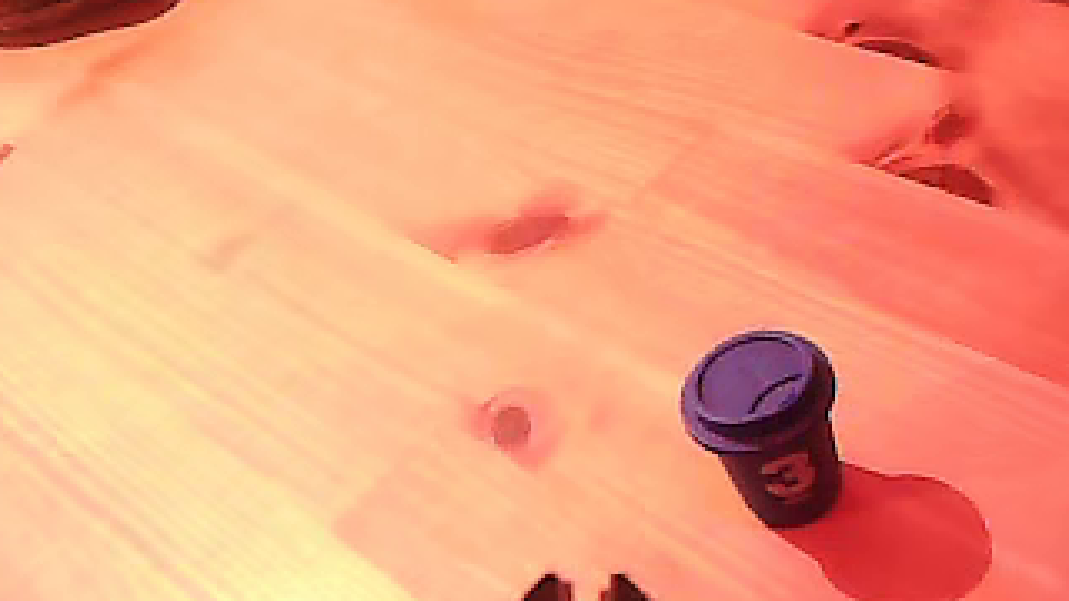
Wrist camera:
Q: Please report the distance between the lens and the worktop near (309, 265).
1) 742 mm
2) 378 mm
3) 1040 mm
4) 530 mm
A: 4) 530 mm
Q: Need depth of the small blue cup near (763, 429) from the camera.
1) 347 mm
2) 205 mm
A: 1) 347 mm
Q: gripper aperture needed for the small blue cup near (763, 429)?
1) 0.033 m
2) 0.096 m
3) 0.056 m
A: 1) 0.033 m
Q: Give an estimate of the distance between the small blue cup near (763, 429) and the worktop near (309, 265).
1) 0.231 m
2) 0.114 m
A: 1) 0.231 m
